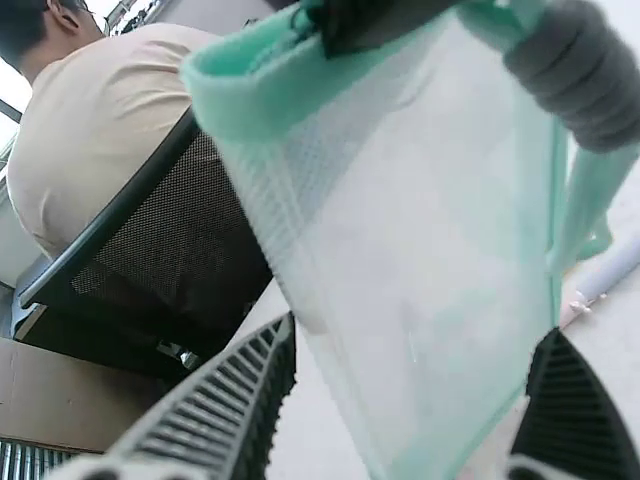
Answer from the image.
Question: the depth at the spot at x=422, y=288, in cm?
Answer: 16.2 cm.

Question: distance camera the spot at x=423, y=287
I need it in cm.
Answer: 16.2 cm.

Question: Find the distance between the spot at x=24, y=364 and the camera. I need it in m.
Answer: 0.880 m.

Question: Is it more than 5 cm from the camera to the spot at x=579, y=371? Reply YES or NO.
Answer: YES.

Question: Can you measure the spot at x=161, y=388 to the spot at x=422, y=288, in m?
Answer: 1.101 m.

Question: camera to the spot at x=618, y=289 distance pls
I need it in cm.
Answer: 27.7 cm.

